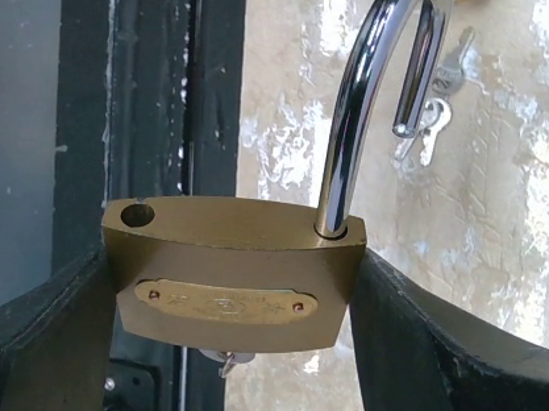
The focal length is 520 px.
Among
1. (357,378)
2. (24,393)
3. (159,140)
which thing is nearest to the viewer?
(24,393)

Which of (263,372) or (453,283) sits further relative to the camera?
(263,372)

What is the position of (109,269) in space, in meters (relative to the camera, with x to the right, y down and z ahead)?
(-0.042, 0.016, 0.130)

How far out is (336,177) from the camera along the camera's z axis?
0.117m

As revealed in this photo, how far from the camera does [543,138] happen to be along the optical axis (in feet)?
0.965

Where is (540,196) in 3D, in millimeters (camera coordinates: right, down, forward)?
(147, -5, 296)

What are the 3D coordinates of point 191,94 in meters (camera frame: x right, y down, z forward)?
(-0.059, -0.078, 0.360)

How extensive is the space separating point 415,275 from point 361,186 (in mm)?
63

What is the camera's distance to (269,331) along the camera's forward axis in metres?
0.152

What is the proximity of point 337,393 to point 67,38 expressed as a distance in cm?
32.1

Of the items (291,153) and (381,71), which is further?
(291,153)

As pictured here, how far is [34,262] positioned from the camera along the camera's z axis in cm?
40.5

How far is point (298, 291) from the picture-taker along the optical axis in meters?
0.138

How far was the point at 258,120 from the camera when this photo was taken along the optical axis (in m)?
0.347

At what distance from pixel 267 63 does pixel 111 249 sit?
0.786 ft

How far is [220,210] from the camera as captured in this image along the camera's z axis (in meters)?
0.132

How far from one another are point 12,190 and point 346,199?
0.368 meters

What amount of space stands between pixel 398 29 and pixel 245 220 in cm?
5.7

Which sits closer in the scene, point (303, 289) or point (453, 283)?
point (303, 289)

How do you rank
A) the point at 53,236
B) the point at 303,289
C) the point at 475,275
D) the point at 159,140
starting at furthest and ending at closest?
the point at 53,236 > the point at 159,140 > the point at 475,275 > the point at 303,289

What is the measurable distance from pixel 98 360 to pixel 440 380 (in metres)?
0.076

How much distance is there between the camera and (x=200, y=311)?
144 mm

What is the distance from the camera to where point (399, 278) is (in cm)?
11.7
